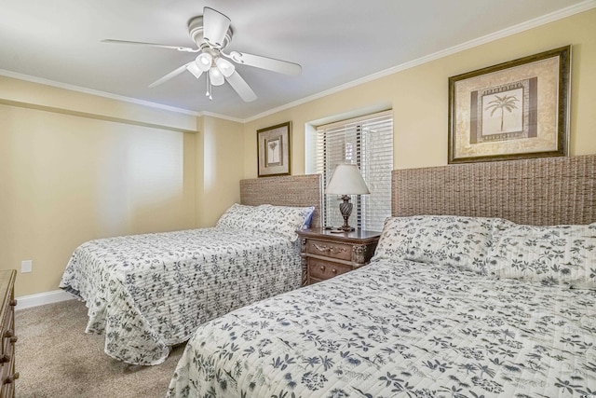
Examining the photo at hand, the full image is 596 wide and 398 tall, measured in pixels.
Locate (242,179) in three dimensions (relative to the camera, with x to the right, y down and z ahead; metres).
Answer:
(-0.84, -0.30, 4.29)

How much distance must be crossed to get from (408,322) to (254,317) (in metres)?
0.56

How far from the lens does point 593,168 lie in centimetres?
167

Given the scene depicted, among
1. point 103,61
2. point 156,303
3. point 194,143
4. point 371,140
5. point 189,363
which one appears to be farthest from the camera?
point 194,143

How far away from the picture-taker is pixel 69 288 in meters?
2.66

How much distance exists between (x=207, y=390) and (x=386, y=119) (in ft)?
8.78

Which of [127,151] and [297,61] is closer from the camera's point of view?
[297,61]

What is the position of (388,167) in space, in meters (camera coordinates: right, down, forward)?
(0.91, -0.32, 2.84)

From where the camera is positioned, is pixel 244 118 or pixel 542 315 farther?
pixel 244 118

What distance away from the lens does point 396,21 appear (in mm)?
1887

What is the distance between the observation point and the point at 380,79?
271 centimetres

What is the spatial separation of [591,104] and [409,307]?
1762mm

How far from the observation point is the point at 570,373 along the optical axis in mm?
714

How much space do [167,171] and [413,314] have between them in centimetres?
361

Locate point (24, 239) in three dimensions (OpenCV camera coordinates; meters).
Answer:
(-2.76, 0.40, 2.87)

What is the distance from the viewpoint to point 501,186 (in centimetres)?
199

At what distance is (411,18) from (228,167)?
2.98 m

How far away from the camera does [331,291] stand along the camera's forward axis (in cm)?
134

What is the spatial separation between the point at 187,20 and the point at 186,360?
1936 millimetres

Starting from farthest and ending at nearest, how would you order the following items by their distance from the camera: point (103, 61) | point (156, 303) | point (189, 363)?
point (103, 61) > point (156, 303) > point (189, 363)

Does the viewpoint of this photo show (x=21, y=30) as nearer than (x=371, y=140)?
Yes

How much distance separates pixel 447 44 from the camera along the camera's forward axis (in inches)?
85.8

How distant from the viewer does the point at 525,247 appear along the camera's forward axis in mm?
1521
